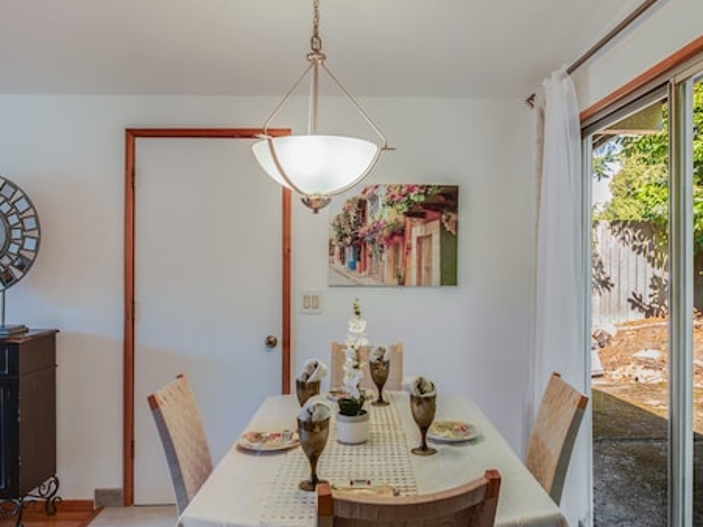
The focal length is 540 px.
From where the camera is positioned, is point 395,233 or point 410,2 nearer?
point 410,2

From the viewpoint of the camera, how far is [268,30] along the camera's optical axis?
2425 millimetres

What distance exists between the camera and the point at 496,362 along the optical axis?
10.7 feet

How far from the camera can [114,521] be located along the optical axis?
2978 mm

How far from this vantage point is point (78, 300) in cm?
323

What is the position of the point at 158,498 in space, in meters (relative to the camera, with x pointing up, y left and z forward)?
(-1.38, 1.13, 3.16)

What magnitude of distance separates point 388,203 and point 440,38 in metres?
1.02

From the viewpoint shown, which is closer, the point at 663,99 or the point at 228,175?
the point at 663,99

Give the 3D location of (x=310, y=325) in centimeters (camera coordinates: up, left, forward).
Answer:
(-37, 24, 324)

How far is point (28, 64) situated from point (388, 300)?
2236 mm

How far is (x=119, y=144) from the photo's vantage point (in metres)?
3.28

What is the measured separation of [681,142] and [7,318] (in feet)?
11.6

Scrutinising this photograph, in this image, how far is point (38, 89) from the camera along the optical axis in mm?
3177

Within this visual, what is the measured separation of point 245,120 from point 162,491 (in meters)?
2.24

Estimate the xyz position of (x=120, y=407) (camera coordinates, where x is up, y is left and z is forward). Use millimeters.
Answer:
(-853, 1357, 3207)

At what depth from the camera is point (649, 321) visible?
2.19m

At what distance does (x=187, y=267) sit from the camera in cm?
324

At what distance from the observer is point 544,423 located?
6.34ft

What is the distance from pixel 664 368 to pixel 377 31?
1.82 m

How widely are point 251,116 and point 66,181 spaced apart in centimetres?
115
